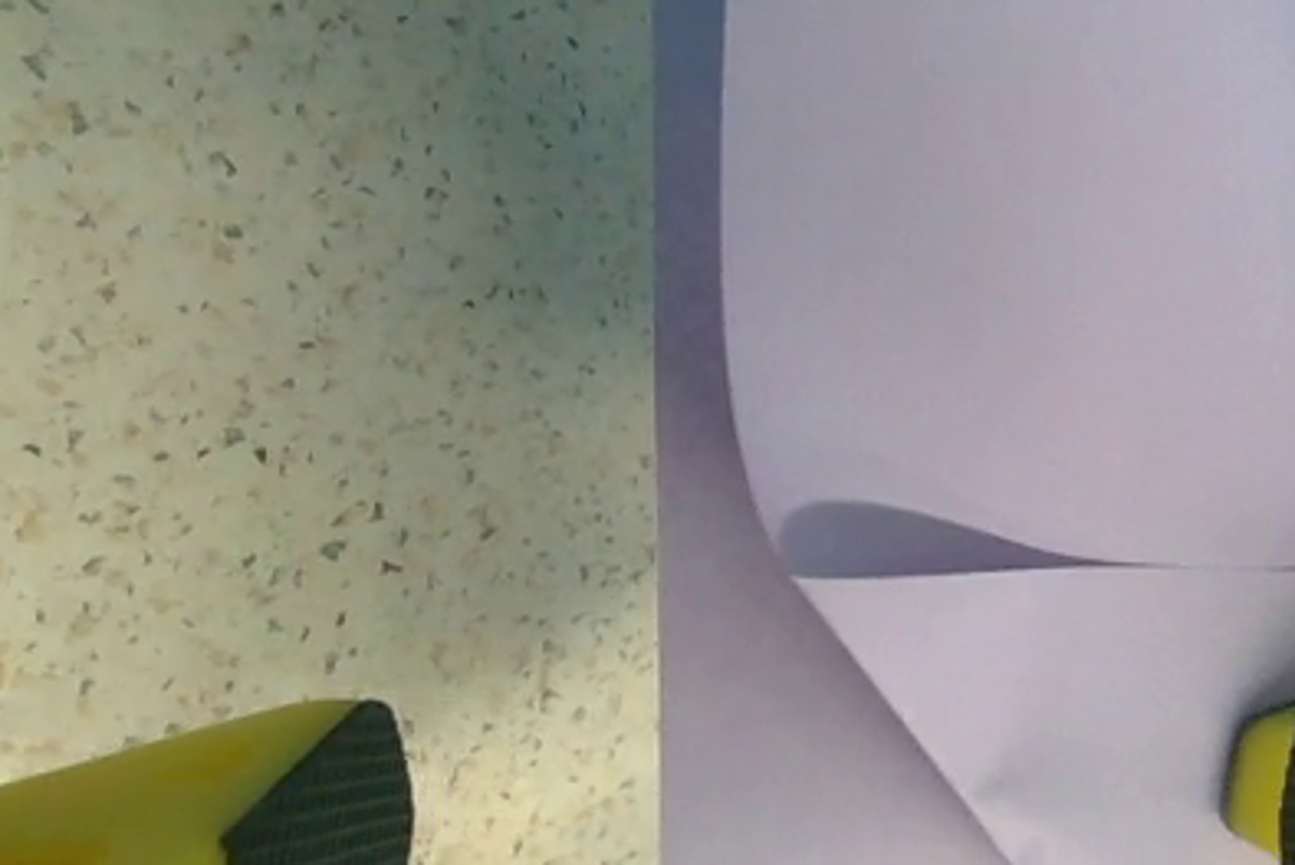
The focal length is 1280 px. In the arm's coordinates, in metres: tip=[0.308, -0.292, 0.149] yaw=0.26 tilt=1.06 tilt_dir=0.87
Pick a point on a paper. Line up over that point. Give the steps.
Paper: pixel (1023, 264)
Going straight down, the gripper lands at: (9, 576)
Error right in the image: about 0.063 m
Error up in the image: about 0.041 m
Image right, in the arm's axes = (cos(yaw), sin(yaw)) = (cos(0.26), sin(0.26)) = (0.966, 0.257)
Image up, in the arm's axes = (-sin(yaw), cos(yaw)) = (-0.257, 0.966)
Move = error right * image right + error up * image up = 0.063 * (0.966, 0.257) + 0.041 * (-0.257, 0.966) = (0.050, 0.056) m
New position = tip + move = (0.308, -0.292) + (0.050, 0.056) = (0.358, -0.236) m
Distance to move = sqrt(0.050^2 + 0.056^2) = 0.075 m
Lined up before moving (within 0.02 m)? 0.075 >= 0.02, so no
